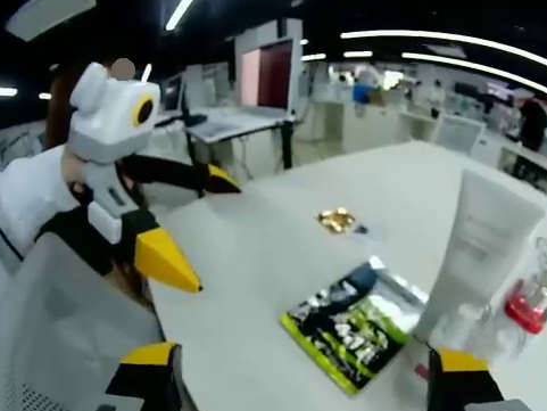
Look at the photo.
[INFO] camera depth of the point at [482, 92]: 250 cm
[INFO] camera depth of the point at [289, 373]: 19 cm
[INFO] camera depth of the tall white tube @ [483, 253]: 11 cm
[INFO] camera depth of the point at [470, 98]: 270 cm
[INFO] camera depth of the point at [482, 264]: 11 cm
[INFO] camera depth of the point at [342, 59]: 409 cm
